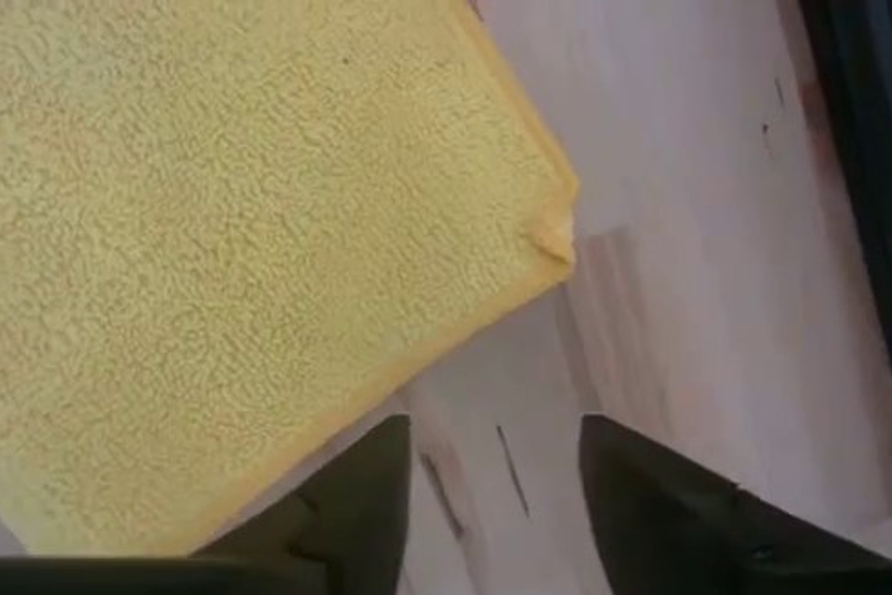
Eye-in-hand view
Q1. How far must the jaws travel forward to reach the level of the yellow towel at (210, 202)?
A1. 58 mm

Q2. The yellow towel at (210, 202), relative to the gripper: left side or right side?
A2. left

